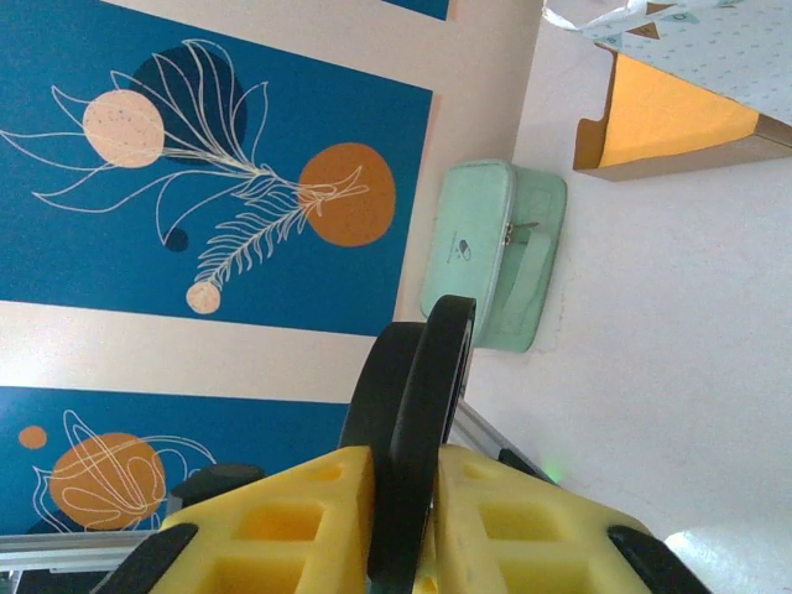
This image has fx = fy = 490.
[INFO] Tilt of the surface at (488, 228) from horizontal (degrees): 4°
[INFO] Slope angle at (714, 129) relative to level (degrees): 3°
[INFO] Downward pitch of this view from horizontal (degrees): 19°
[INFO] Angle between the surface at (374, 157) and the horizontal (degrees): 90°
